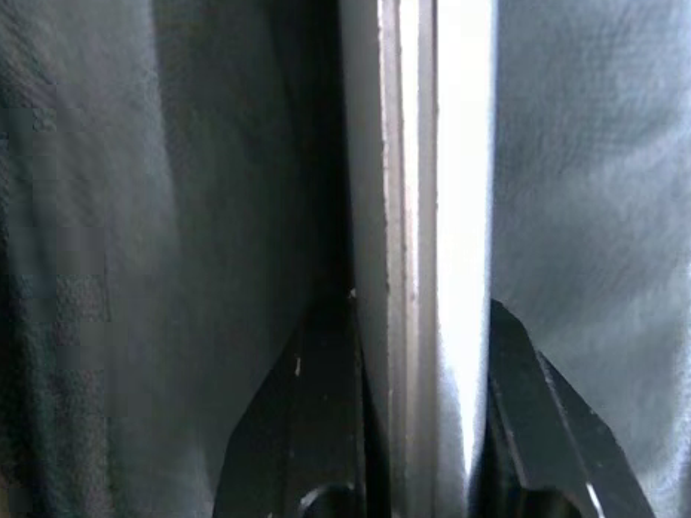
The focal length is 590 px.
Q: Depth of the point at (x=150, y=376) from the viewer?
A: 8.3 cm
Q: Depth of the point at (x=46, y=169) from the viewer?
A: 7.3 cm
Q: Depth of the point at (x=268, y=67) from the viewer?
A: 8.2 cm
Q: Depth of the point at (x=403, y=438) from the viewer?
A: 6.1 cm
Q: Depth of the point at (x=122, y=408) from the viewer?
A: 8.3 cm
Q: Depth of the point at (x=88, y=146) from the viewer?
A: 7.4 cm
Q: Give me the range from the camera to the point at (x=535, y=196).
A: 8.7 cm
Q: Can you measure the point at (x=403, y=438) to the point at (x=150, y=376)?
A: 4.0 cm
